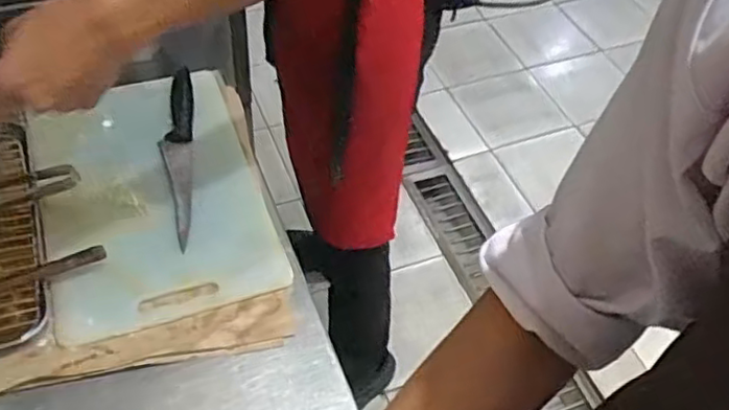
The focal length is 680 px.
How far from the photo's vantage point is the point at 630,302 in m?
0.381

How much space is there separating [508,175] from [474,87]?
1.423ft

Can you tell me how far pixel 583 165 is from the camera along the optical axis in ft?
1.284

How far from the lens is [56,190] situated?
71.6cm

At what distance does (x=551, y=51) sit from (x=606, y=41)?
9.82 inches

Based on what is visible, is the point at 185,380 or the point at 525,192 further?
the point at 525,192

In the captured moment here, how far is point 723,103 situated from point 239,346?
507 mm

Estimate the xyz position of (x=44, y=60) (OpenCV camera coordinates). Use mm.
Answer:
(-233, -105, 498)

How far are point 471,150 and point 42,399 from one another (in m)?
1.603

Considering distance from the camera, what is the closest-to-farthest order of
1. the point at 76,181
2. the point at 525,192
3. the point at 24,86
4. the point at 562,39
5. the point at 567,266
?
the point at 567,266
the point at 24,86
the point at 76,181
the point at 525,192
the point at 562,39

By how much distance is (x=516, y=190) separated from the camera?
193.7 cm

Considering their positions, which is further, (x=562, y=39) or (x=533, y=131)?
(x=562, y=39)

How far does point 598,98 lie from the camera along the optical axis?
7.213 feet

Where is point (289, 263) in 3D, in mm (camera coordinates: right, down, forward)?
(-78, 60, 712)

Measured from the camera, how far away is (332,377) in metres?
0.643

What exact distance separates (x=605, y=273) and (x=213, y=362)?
1.276 ft

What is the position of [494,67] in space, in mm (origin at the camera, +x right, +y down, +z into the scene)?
(437, -462, 2301)

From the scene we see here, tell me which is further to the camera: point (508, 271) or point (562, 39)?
point (562, 39)

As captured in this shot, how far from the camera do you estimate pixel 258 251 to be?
2.359 ft

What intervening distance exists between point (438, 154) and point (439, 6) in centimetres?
106.5

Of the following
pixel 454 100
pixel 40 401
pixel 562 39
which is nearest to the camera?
pixel 40 401

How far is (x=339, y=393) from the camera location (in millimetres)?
632

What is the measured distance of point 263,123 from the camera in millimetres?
1994
